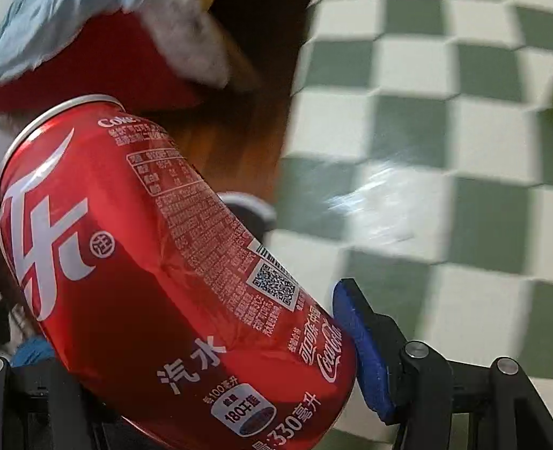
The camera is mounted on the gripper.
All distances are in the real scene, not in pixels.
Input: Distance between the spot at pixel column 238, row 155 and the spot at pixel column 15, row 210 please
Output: About 0.867m
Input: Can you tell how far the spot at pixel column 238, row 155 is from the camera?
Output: About 0.904m
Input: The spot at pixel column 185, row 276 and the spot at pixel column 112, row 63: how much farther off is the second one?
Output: About 0.702m
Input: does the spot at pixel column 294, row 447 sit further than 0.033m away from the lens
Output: Yes
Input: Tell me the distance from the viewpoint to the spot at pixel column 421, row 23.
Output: About 0.290m
